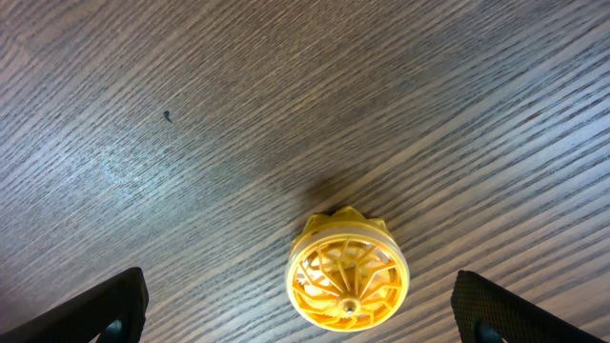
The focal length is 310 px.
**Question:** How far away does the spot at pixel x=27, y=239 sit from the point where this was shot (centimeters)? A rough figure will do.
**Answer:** 16 cm.

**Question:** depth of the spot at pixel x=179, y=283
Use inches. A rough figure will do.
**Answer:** 6 in.

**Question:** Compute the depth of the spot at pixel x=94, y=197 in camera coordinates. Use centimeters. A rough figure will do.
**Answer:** 15 cm.

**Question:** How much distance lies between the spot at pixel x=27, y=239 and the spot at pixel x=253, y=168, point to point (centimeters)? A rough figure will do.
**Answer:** 13 cm.

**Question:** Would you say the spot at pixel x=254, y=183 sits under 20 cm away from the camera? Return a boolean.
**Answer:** True

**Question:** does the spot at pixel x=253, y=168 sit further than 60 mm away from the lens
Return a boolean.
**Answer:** True

